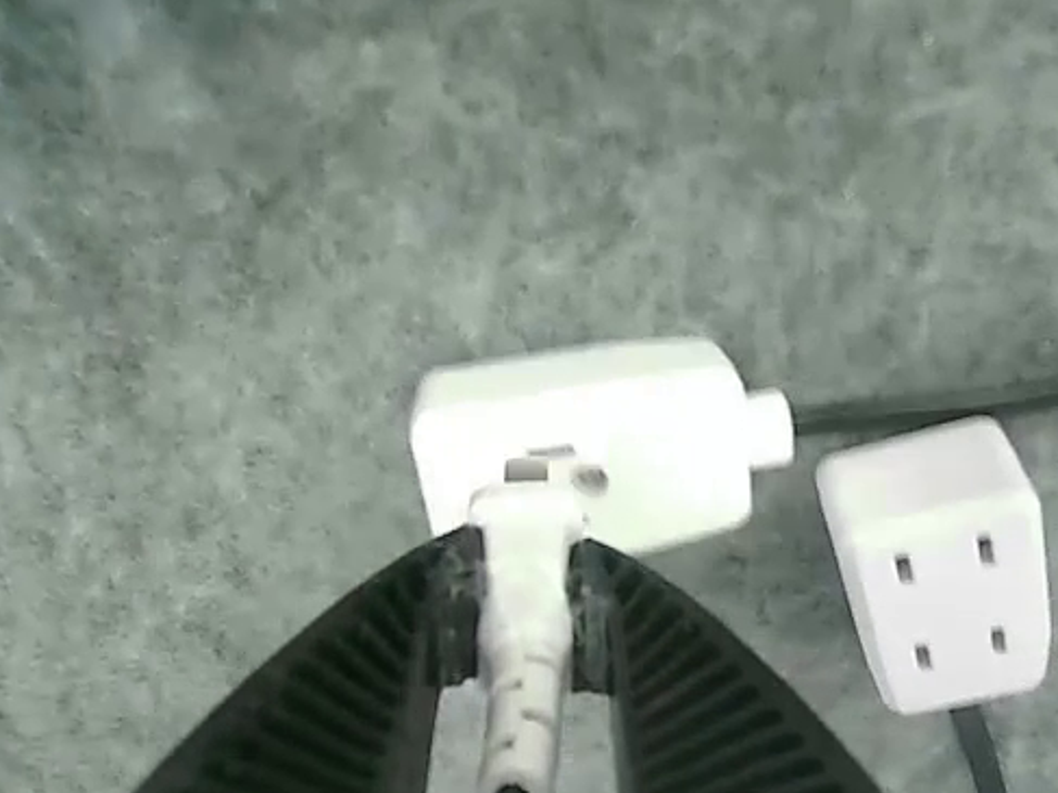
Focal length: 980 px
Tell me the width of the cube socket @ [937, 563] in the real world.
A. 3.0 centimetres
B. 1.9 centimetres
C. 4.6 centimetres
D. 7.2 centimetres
A
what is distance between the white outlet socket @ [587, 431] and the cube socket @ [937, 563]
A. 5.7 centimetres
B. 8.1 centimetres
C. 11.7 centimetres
A
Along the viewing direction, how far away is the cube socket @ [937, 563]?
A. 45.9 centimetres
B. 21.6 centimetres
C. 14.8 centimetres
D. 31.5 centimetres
C
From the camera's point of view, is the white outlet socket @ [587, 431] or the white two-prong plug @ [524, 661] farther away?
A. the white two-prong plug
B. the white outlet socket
B
